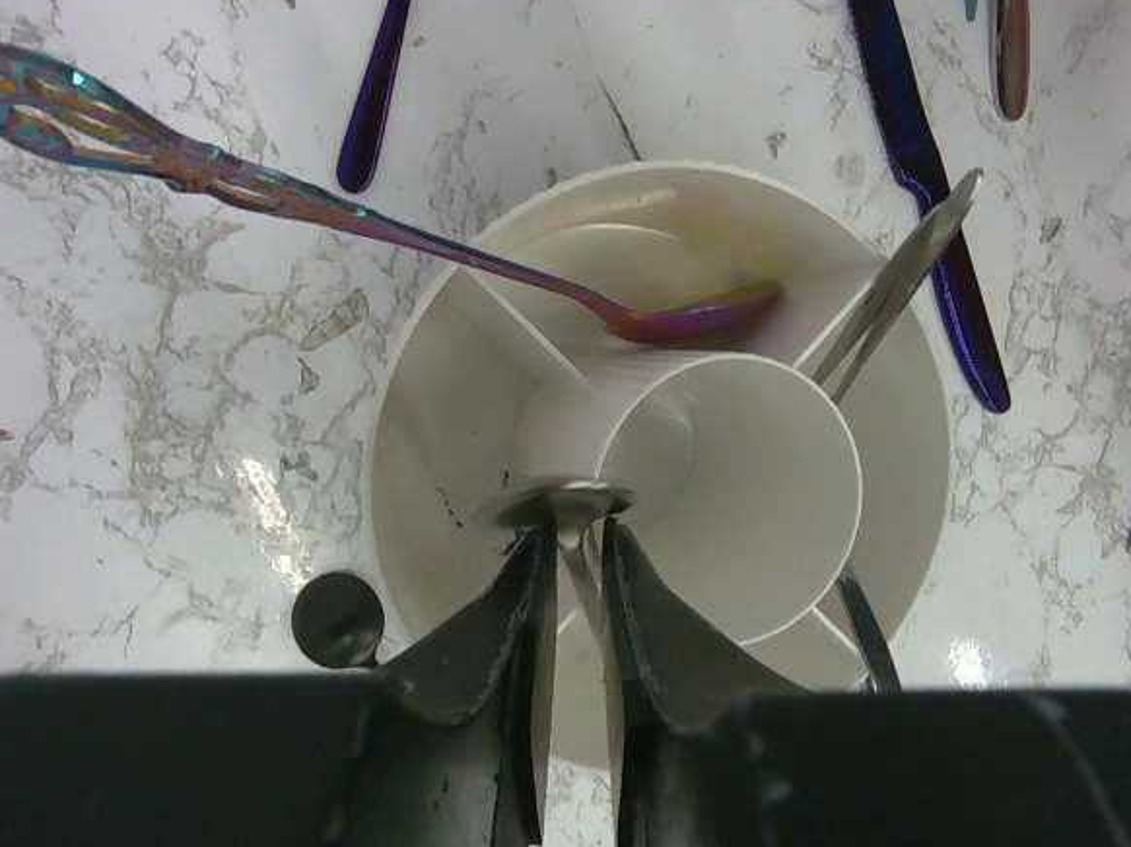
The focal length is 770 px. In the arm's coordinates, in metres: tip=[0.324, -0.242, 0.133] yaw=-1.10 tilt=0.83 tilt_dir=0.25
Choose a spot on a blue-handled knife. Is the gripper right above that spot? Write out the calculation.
Blue-handled knife: pixel (914, 156)
Spot straight below the gripper: (574, 542)
Gap right in the picture ≈ 0.157 m
Gap up in the picture ≈ 0.120 m
Picture right, in the arm's axes = (cos(yaw), sin(yaw)) = (cos(-1.10), sin(-1.10)) = (0.454, -0.891)
Picture up, in the arm's axes = (-sin(yaw), cos(yaw)) = (0.891, 0.454)
Move = gap right * picture right + gap up * picture up = 0.157 * (0.454, -0.891) + 0.120 * (0.891, 0.454) = (0.178, -0.085) m
New position = tip + move = (0.324, -0.242) + (0.178, -0.085) = (0.502, -0.327) m
Length of the move = sqrt(0.178^2 + (-0.085)^2) = 0.197 m
Lined up (within 0.02 m)? 0.197 >= 0.02, so no
